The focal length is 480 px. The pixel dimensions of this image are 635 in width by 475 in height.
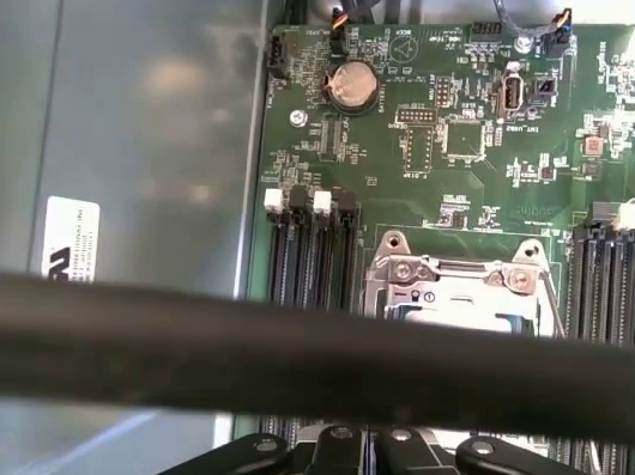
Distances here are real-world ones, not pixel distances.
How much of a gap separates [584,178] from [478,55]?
0.222 ft

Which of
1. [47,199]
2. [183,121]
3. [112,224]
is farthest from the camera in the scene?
[183,121]

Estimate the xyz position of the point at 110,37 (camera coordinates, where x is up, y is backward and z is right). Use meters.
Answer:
(0.046, -0.112, -0.048)

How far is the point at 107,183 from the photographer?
11.4 cm

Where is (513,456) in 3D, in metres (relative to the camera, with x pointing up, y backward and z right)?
(-0.048, -0.101, 0.043)

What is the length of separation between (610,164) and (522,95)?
0.147 ft

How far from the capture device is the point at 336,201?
0.625ft

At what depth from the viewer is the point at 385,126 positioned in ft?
0.68

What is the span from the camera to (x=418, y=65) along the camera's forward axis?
0.21m

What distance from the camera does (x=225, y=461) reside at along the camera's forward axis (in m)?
0.10

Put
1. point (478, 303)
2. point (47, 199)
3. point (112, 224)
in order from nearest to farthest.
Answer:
point (47, 199)
point (112, 224)
point (478, 303)

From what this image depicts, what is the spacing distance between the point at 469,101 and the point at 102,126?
0.15 meters

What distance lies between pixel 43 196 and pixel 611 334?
0.637ft

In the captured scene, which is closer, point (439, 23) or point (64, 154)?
point (64, 154)

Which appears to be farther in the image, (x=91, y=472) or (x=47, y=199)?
(x=91, y=472)

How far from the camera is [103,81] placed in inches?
4.34

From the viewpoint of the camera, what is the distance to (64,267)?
100mm

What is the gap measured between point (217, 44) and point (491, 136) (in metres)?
0.12

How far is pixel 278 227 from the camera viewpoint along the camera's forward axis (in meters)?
0.20

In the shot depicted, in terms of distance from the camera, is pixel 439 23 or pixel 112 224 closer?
pixel 112 224

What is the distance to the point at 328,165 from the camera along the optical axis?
20.9cm

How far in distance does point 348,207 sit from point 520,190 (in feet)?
0.24

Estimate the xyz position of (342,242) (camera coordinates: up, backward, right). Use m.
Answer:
(-0.002, -0.201, 0.010)
